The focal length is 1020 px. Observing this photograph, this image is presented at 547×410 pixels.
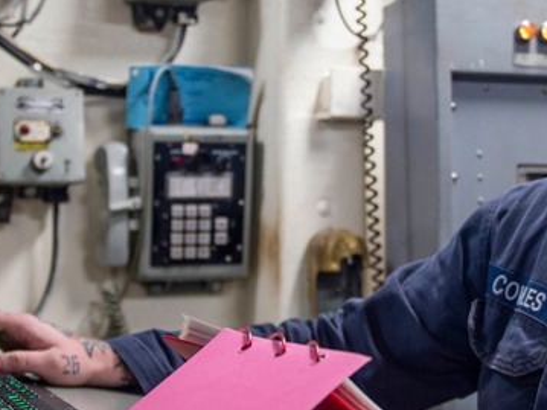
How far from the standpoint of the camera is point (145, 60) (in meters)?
2.70

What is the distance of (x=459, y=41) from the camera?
2.45 metres

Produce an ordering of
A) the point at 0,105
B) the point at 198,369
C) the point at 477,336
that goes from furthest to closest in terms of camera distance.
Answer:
the point at 0,105 > the point at 477,336 > the point at 198,369

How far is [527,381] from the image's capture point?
4.14ft

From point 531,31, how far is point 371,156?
509 mm

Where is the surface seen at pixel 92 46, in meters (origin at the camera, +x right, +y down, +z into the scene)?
(-0.47, -0.41, 2.66)

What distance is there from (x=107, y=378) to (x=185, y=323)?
0.40 metres

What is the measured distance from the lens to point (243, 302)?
2778mm

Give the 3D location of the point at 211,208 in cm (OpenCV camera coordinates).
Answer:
(-16, 1, 259)

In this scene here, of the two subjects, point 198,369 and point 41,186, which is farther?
point 41,186

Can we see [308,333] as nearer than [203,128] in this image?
Yes

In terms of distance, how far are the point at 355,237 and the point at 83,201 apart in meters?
0.71

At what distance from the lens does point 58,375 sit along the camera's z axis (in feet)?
4.23

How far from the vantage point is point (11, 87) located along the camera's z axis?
8.15 ft

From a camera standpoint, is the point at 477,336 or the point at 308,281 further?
the point at 308,281

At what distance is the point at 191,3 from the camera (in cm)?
266

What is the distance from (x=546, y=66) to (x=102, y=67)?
114 cm

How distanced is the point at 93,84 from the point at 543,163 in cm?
117

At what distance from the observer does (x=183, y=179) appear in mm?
2557

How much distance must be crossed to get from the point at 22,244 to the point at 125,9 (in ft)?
2.20

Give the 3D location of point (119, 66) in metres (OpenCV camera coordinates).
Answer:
(-0.40, -0.36, 2.68)

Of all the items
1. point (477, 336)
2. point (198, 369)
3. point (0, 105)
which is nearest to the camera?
point (198, 369)

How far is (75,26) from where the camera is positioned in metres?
2.65
